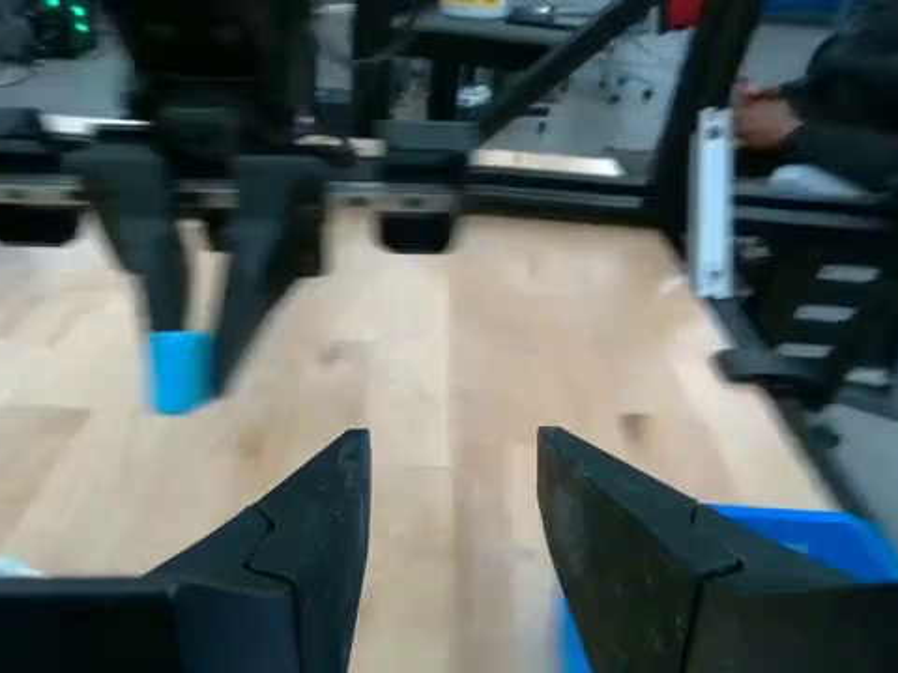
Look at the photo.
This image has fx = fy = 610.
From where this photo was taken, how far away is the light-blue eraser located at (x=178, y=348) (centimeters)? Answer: 16.0 cm
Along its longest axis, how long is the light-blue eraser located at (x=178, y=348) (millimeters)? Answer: 22 mm
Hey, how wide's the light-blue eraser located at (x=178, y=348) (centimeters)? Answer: 1.5 cm
